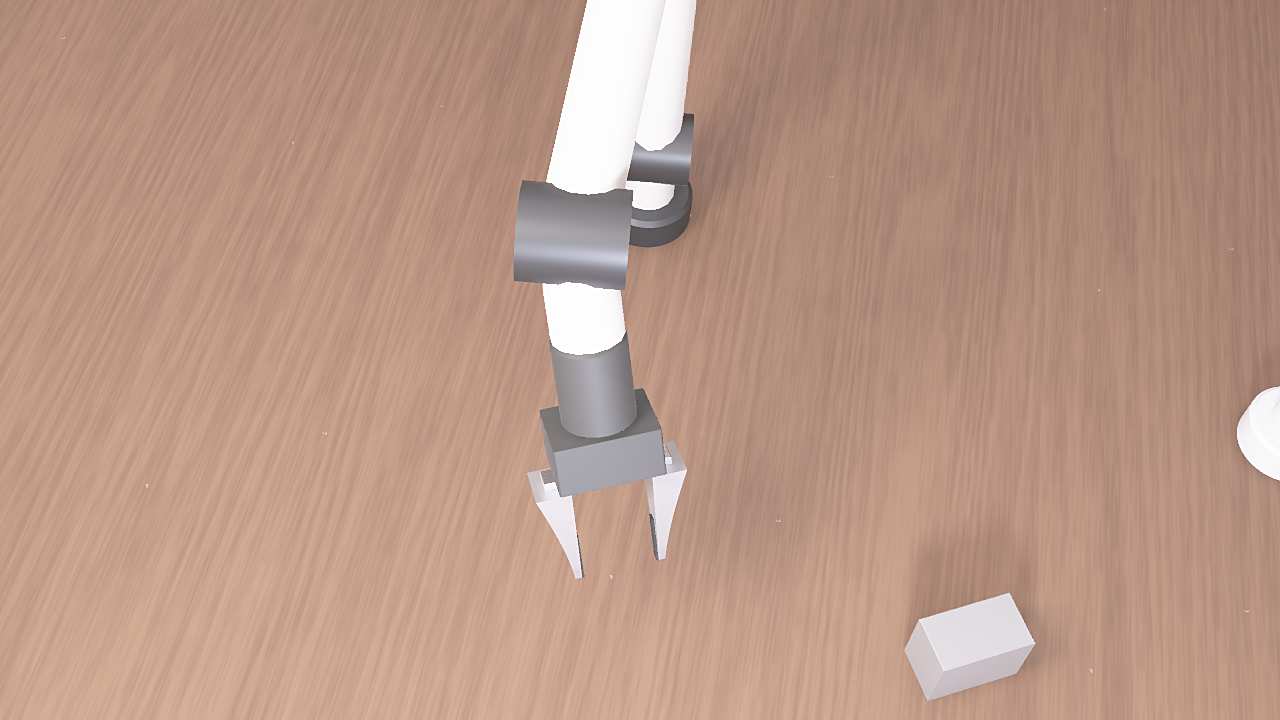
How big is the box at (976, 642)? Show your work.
Physical span ≈ 8.9 cm
Edge pixels: (911, 663), (1027, 627)
Apparent span = √((1027 − 911)² + (663 − 627)²) = 121 px
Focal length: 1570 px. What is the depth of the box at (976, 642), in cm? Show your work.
Depth = focal length × physical span ÷ apparent span = 1570 × 8.9 ÷ 121 = 115.5 cm
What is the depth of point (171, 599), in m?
1.178
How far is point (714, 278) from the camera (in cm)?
138.3
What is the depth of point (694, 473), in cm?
126.9
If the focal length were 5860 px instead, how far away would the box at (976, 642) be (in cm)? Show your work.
Depth = focal length × physical span ÷ apparent span = 5860 × 8.9 ÷ 121 = 431.0 cm
